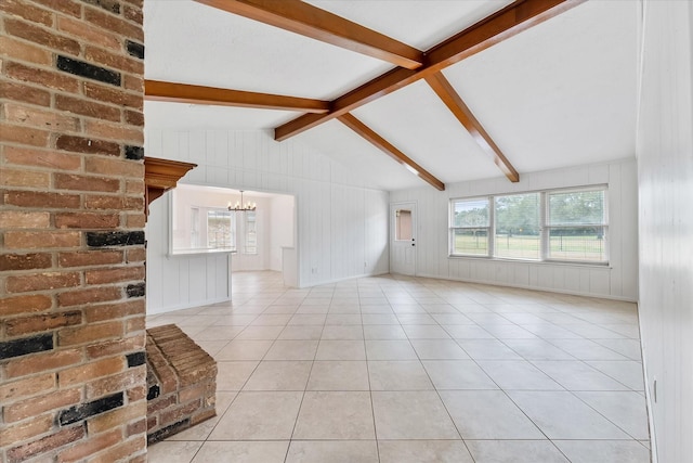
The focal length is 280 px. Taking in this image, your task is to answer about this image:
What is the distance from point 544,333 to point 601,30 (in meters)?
3.11

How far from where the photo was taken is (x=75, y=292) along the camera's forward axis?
1002mm

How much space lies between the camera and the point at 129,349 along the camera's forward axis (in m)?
1.12

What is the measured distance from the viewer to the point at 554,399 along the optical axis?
203cm

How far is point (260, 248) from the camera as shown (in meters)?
9.08

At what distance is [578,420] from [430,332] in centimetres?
162

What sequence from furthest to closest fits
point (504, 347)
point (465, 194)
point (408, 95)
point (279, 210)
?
point (279, 210)
point (465, 194)
point (408, 95)
point (504, 347)

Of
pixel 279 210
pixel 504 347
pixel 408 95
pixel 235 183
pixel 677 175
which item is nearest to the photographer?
pixel 677 175

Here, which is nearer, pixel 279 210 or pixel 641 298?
pixel 641 298

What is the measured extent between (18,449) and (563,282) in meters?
6.73

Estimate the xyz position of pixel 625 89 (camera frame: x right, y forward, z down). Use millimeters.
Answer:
(3174, 3225, -1615)

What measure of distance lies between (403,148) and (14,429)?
571 cm

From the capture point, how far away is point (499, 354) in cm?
277

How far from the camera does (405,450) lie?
157cm

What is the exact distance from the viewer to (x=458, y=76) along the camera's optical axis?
350 centimetres

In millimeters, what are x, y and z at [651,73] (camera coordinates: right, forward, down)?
(1435, 1333, -744)

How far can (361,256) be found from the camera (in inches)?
291

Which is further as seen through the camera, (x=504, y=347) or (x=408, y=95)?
(x=408, y=95)

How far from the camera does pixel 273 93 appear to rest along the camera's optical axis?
12.3 feet

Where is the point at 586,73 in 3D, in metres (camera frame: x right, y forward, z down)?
(2.62, 3.09, -1.73)

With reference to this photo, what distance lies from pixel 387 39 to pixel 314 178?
12.4 feet

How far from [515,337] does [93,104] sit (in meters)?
3.92
